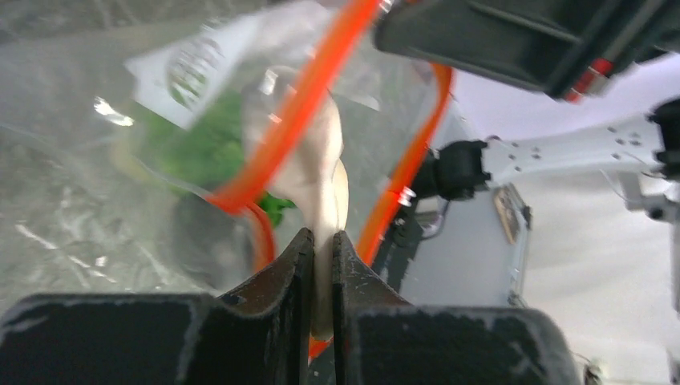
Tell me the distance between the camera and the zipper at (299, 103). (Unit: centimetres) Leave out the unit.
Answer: 14.4
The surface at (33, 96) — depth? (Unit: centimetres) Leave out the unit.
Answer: 28.3
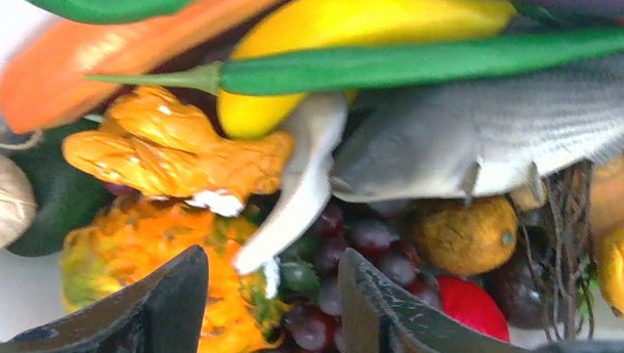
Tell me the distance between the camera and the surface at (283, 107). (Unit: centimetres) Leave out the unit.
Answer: 19.9
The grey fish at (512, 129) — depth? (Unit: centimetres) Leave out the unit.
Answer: 19.5
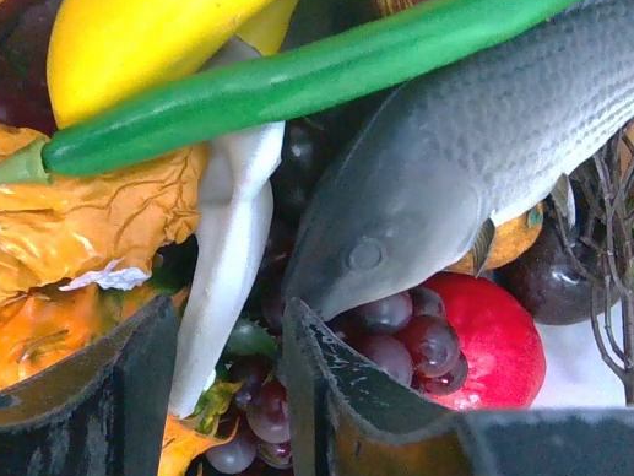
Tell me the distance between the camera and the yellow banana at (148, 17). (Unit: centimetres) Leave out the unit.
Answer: 11.6
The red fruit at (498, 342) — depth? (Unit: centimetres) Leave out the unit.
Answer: 21.8
